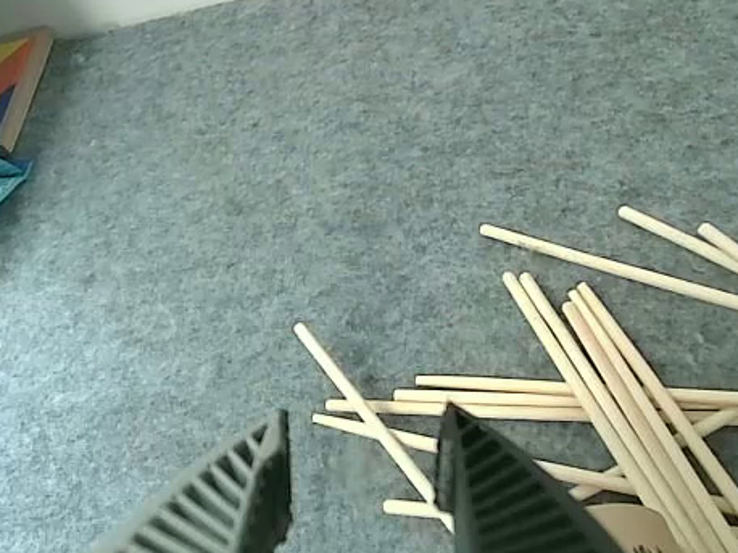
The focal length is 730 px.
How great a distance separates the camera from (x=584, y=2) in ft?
1.40

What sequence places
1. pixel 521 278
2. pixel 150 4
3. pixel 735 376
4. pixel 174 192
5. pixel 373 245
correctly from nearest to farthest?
pixel 735 376 → pixel 521 278 → pixel 373 245 → pixel 174 192 → pixel 150 4

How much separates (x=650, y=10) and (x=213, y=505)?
0.40 metres

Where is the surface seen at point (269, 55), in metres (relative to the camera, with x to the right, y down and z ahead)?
(-0.064, -0.142, 0.475)

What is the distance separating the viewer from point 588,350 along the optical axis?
0.973 feet

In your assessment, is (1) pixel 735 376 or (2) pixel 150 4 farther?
(2) pixel 150 4

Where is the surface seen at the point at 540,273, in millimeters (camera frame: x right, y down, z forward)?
(79, -1, 340)

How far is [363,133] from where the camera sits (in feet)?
1.37

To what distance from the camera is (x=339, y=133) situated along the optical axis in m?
0.42

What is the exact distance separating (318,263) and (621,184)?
153 millimetres

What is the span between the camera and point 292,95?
44.9cm

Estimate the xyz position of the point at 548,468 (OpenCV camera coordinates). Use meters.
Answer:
(0.070, 0.075, 0.283)

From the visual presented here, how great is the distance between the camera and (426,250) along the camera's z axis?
363mm

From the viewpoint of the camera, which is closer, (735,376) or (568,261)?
(735,376)

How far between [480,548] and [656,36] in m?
0.37

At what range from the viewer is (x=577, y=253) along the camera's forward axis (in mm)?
336

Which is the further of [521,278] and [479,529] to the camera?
[521,278]

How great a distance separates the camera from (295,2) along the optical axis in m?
0.50

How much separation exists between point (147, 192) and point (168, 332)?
0.10m

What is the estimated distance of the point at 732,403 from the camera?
27.7 cm

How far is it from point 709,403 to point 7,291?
0.37 metres

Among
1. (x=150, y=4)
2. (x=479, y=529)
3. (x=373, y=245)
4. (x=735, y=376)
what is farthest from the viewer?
(x=150, y=4)

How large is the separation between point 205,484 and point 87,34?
514mm
